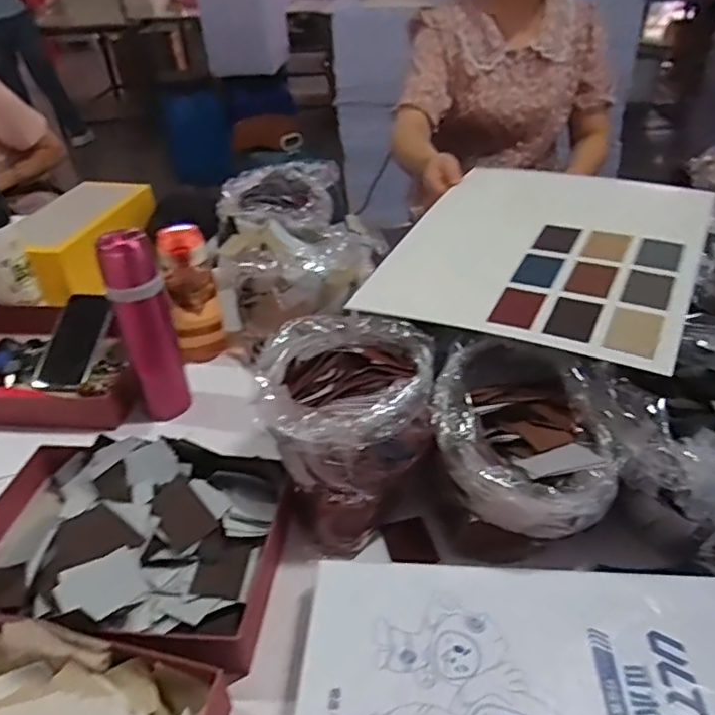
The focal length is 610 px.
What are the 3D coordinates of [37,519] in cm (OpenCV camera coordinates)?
(-35.4, 18.0, 68.5)

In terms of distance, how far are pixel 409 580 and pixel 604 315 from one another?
34.6cm

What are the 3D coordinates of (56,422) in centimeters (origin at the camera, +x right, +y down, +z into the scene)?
(-39.9, 8.6, 82.0)

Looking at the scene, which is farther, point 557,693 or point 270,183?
point 270,183

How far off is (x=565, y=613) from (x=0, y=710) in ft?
1.46

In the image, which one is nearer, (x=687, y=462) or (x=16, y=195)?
(x=687, y=462)

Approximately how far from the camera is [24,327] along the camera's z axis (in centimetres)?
104.5

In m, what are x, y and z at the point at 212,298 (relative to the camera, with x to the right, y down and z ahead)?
(-0.213, -0.086, 0.906)

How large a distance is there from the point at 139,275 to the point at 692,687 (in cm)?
66.6

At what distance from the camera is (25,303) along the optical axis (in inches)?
38.79

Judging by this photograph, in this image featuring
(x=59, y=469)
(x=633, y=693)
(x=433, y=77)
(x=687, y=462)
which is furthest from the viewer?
(x=433, y=77)

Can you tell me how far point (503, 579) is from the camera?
55.2cm

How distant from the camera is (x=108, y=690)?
0.49 metres

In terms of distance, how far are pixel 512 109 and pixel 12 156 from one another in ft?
3.94

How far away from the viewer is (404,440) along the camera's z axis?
59.5 cm

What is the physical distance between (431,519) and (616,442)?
0.683 ft

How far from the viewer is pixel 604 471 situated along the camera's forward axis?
54.4cm

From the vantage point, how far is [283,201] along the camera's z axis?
1085mm

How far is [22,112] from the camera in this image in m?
1.52

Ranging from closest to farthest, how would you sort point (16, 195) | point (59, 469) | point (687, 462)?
point (687, 462)
point (59, 469)
point (16, 195)

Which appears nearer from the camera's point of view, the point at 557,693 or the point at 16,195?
the point at 557,693

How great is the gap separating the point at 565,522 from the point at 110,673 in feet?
1.33

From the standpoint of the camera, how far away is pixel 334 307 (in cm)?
89.2
